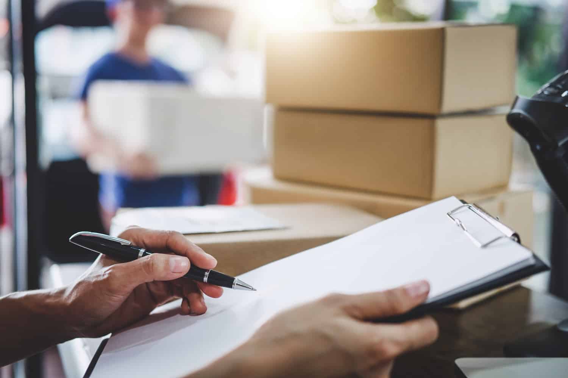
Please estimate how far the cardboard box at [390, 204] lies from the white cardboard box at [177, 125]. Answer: Approx. 3.5 ft
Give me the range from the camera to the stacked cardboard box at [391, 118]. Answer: Approx. 4.0 ft
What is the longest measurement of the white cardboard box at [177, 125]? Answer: Approx. 1.6 ft
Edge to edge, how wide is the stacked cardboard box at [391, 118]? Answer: Approx. 1.0 ft
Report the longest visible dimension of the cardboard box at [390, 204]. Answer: Approx. 1.5 ft
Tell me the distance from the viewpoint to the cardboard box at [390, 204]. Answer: Approx. 3.9 ft
